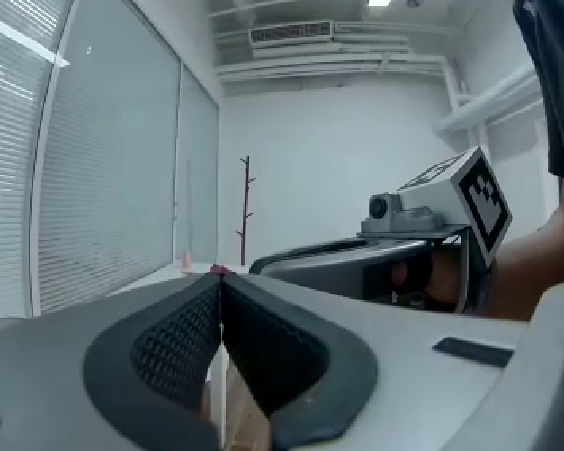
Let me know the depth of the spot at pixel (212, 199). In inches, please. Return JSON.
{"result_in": 97.8}
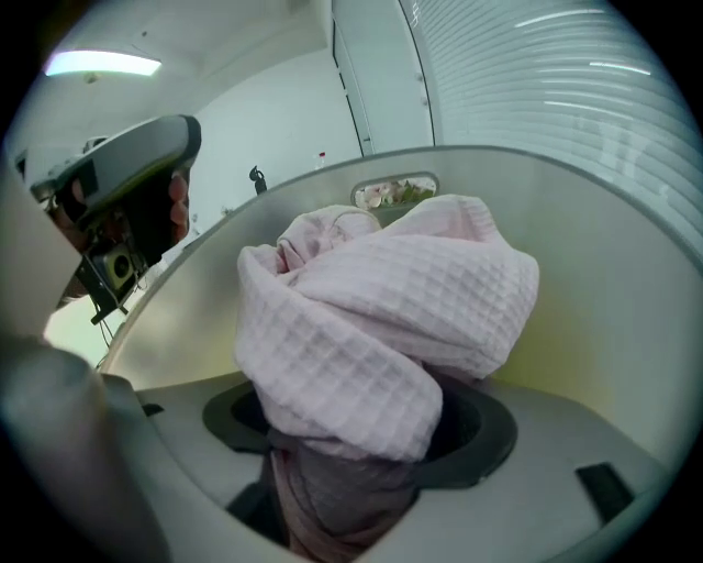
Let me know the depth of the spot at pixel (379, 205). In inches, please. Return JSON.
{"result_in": 12.2}
